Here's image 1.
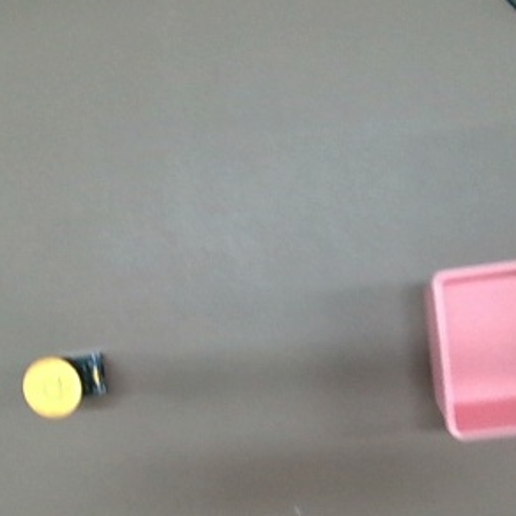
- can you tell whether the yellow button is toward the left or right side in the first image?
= left
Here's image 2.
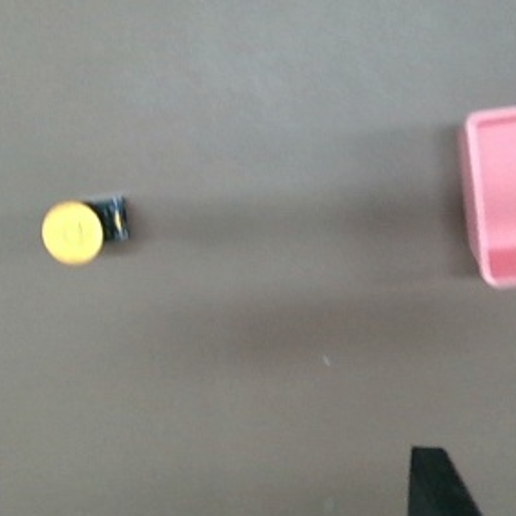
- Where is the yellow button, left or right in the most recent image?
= left
